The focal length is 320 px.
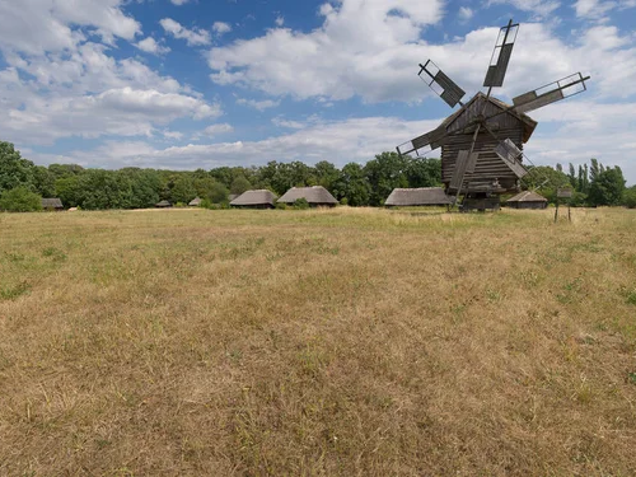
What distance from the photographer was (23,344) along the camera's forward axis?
13.5 ft

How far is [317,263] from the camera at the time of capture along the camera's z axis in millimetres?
8142

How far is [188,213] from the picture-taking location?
123ft

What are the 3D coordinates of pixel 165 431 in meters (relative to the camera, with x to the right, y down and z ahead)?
(-1.32, 1.68, 2.74)

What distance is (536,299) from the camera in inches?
223

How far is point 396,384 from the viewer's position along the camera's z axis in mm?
3353

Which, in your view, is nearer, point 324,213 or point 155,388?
point 155,388

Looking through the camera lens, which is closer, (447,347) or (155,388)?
(155,388)

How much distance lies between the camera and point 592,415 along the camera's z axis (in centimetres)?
294

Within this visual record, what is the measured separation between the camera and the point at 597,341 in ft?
14.0

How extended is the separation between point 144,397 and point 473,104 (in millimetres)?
22176

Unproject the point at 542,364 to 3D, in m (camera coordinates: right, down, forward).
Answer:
(2.59, 1.46, 3.72)

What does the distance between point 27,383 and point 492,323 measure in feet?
19.1

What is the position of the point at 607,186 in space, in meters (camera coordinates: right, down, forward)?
(53.74, -9.67, 60.21)

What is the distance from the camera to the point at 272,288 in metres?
6.22

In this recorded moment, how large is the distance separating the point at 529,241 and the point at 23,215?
3643 centimetres

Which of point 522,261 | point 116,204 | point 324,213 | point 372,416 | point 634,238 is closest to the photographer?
point 372,416

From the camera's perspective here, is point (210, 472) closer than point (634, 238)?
Yes

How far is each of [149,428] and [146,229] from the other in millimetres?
17507

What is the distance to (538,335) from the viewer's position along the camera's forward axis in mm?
4376

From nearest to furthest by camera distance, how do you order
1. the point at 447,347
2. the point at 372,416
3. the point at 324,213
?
1. the point at 372,416
2. the point at 447,347
3. the point at 324,213

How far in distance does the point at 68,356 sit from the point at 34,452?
156 centimetres

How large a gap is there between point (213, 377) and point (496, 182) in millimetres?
21045
